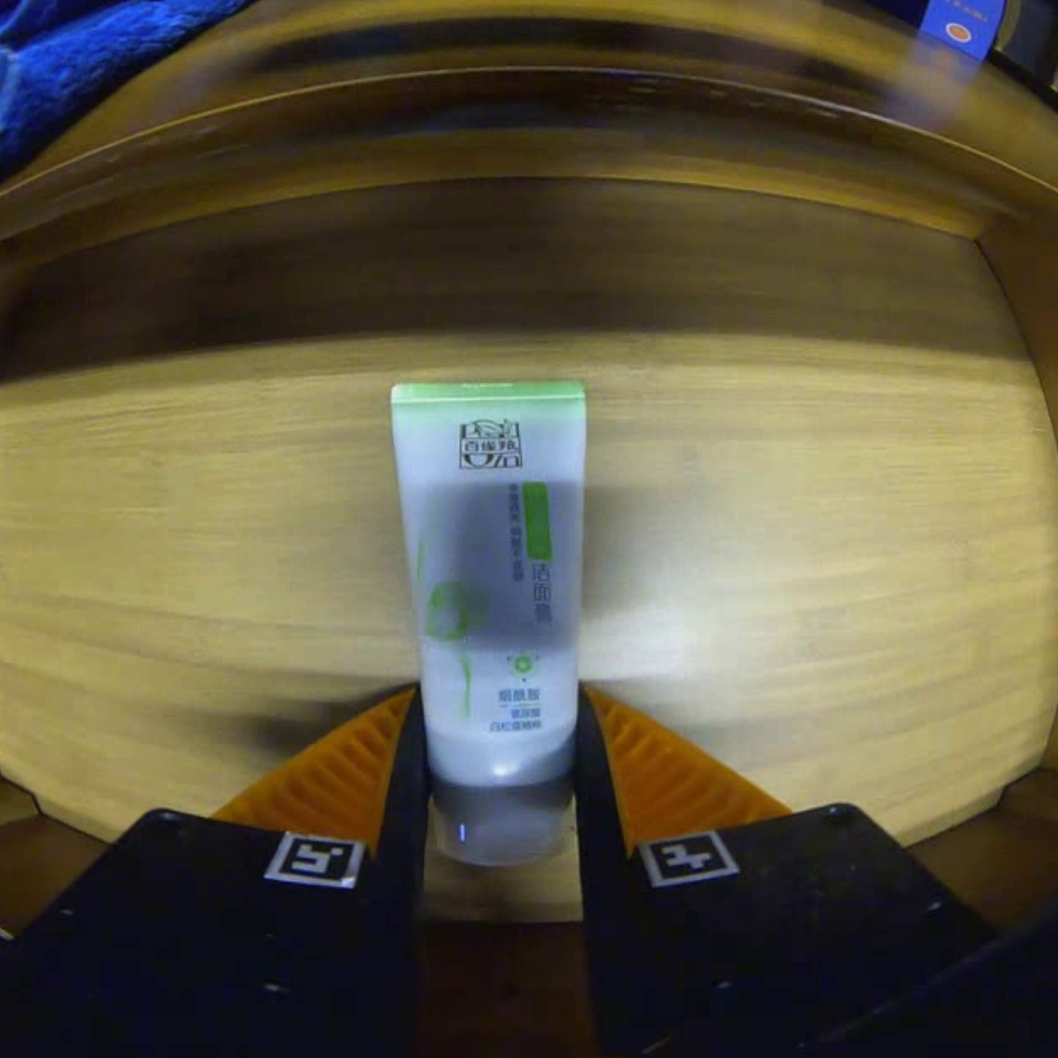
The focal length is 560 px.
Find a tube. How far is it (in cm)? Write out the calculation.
Position in the image: (489, 597)
Edge pixels: (416, 623), (579, 623)
Apparent size = 579 - 416 = 163 px
Real size ≈ 3.5 cm
Distance = focal length * real size / apparent size = 560 * 3.5 / 163 = 12.0 cm
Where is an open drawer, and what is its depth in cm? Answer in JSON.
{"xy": [801, 528], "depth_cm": 15.5}
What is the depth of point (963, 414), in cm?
16.0
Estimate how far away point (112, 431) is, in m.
0.171
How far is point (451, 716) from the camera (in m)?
0.117
